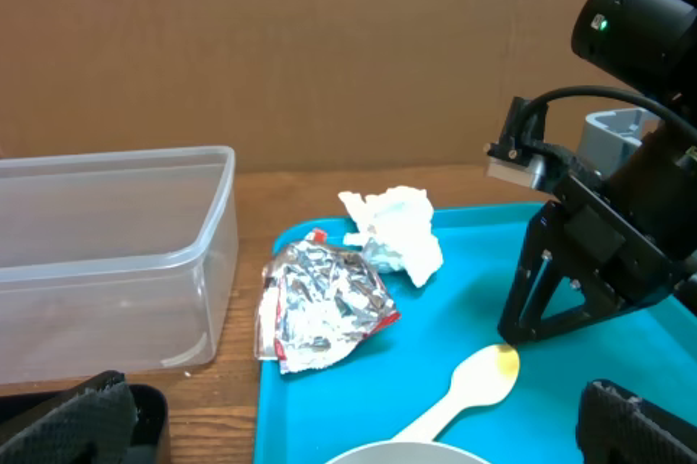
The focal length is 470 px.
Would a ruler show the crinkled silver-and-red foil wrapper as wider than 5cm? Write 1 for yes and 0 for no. 1
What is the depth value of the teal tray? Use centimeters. 28.9cm
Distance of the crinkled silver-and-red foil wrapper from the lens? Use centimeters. 31.8cm
